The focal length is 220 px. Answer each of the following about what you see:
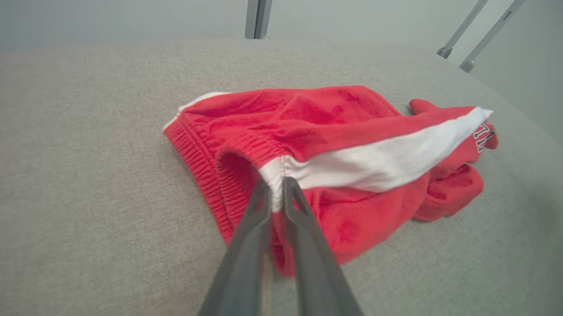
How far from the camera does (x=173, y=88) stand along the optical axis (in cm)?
20.6

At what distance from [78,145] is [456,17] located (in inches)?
53.17

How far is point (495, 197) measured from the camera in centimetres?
22.1

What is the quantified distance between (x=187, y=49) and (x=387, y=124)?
0.260 m

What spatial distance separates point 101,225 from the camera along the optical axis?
122 mm

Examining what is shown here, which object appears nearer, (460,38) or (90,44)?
(90,44)

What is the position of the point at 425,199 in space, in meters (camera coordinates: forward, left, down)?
(0.165, -0.111, 0.025)

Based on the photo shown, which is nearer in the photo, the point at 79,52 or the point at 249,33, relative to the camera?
the point at 79,52

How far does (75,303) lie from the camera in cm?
10.0

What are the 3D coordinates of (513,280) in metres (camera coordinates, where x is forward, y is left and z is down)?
(0.174, -0.200, 0.098)

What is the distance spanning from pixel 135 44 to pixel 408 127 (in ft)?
1.022

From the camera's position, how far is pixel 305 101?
0.163 metres

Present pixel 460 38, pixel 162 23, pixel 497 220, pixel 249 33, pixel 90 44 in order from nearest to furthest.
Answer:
1. pixel 497 220
2. pixel 90 44
3. pixel 162 23
4. pixel 249 33
5. pixel 460 38

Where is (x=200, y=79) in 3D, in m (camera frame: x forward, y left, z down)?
(0.223, 0.085, -0.092)

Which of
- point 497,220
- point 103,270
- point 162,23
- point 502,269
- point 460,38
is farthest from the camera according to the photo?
point 460,38

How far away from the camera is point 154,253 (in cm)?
12.0

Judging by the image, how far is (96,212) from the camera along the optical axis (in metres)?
0.125

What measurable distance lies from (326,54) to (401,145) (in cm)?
26.6

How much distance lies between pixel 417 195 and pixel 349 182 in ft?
0.221

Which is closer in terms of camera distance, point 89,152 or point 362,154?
point 362,154

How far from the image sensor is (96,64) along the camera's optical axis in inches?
8.37

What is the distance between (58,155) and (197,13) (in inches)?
20.09

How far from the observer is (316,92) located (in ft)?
0.574
